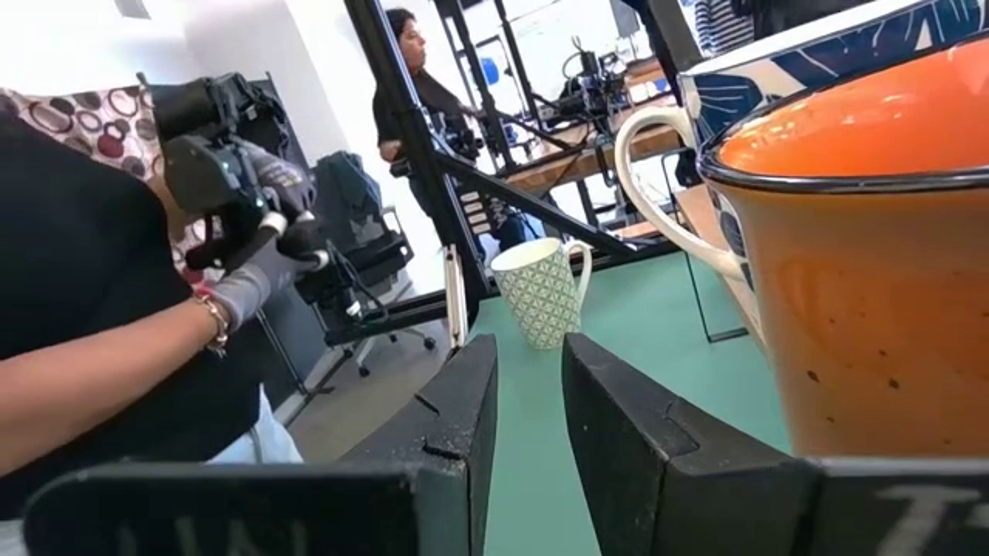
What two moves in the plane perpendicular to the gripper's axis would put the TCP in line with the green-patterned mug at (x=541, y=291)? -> right 3.6 centimeters, then down 14.1 centimeters
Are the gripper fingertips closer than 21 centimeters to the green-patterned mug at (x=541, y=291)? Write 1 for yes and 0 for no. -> 0
